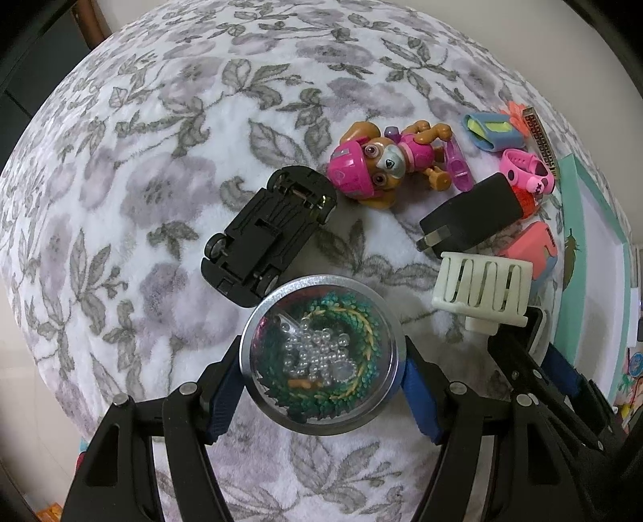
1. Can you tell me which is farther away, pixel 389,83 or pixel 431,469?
pixel 389,83
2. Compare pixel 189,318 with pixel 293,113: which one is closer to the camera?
pixel 189,318
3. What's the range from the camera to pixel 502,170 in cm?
14.3
